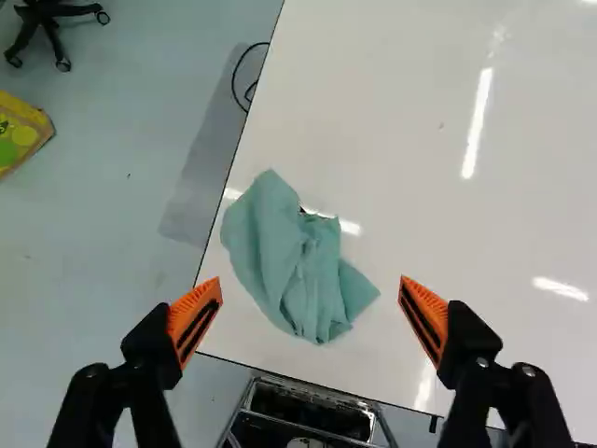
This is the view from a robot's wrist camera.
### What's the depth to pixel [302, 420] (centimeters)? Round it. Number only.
86

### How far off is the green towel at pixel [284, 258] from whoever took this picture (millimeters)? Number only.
244

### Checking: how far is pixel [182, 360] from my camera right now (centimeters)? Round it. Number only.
13

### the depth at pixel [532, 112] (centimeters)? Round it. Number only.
34

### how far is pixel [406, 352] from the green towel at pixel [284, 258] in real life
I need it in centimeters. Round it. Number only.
20

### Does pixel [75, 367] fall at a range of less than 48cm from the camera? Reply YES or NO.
NO

